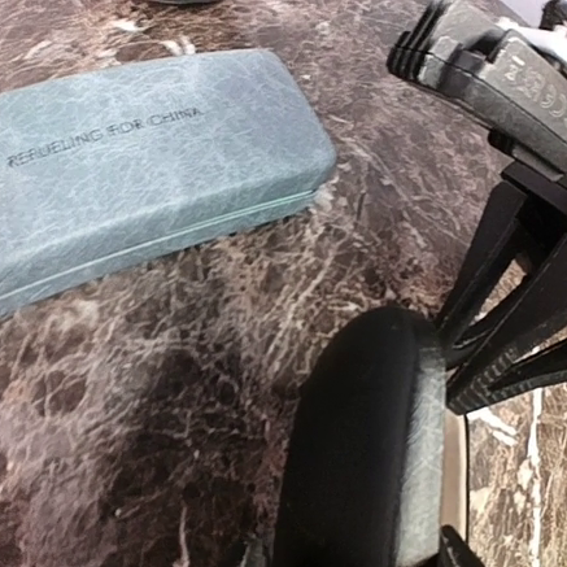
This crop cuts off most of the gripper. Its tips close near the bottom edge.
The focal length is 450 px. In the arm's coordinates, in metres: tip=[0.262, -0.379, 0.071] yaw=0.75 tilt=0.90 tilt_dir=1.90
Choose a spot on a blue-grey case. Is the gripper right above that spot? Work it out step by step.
Blue-grey case: at (82, 177)
Spot straight below the gripper: (348, 547)
Offset right in the picture ≈ -0.075 m
Offset up in the picture ≈ 0.094 m
Picture right, in the arm's axes = (cos(yaw), sin(yaw)) = (cos(0.75), sin(0.75)) = (0.732, 0.682)
Picture up, in the arm's axes = (-sin(yaw), cos(yaw)) = (-0.682, 0.732)
Move = offset right × picture right + offset up × picture up = -0.075 × (0.732, 0.682) + 0.094 × (-0.682, 0.732) = (-0.119, 0.018) m
Target = tip + move = (0.262, -0.379) + (-0.119, 0.018) = (0.143, -0.361) m
Length of the move = √((-0.119)² + 0.018²) = 0.120 m
Lined up (within 0.02 m)? 0.120 ≥ 0.02, so no
